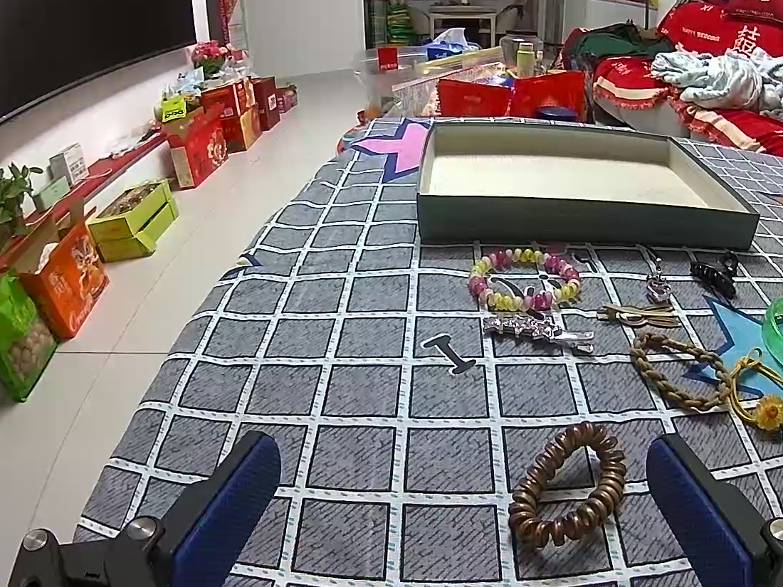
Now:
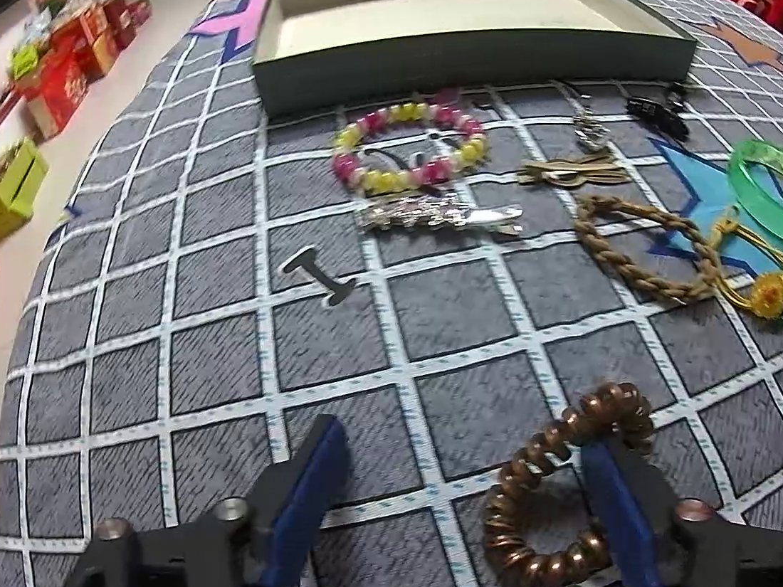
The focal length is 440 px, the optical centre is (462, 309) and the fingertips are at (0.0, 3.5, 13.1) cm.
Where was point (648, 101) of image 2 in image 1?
[708, 266]
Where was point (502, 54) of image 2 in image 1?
[604, 220]
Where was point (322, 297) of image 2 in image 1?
[450, 367]
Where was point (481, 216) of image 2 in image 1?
[567, 336]
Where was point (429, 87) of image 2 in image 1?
[545, 239]
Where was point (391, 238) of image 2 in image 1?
[503, 339]
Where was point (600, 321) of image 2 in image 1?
[636, 414]
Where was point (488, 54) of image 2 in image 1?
[593, 219]
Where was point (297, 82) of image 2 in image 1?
[448, 217]
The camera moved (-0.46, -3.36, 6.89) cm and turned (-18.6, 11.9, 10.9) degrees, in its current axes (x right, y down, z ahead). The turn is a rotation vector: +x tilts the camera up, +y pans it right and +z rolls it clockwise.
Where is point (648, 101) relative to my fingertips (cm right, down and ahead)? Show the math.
In image 1: (708, 266)
Lens distortion: too large to triangulate
Depth ≈ 21.8 cm
Right of the camera ≈ 10.8 cm
Down from the camera ≈ -12.1 cm
From the fingertips = (right, down, depth) − fingertips = (10.8, -12.1, 21.8) − (0.0, 3.5, 13.1) = (10.8, -15.6, 8.7) cm
Between the fingers? no
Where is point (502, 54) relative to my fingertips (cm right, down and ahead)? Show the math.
In image 1: (604, 220)
Lens distortion: too large to triangulate
Depth ≈ 22.0 cm
Right of the camera ≈ 2.3 cm
Down from the camera ≈ -14.6 cm
From the fingertips = (right, down, depth) − fingertips = (2.3, -14.6, 22.0) − (0.0, 3.5, 13.1) = (2.3, -18.1, 8.9) cm
Between the fingers? no
